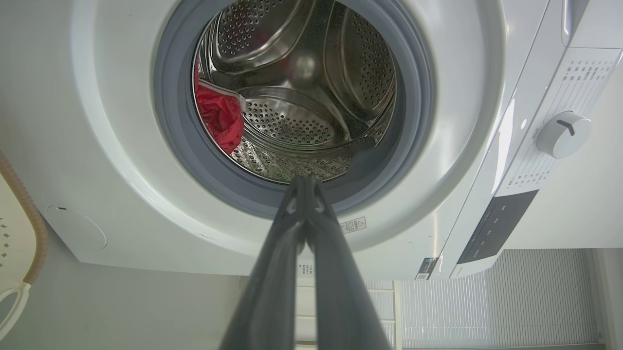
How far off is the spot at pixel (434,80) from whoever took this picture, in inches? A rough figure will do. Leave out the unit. 11
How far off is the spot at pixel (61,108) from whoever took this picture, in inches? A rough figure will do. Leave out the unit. 11
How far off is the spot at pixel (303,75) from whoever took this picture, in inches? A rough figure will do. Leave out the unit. 26
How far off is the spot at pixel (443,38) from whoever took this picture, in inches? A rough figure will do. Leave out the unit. 10
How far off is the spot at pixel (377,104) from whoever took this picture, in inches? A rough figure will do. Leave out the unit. 27
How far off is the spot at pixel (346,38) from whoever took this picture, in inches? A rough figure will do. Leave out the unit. 23
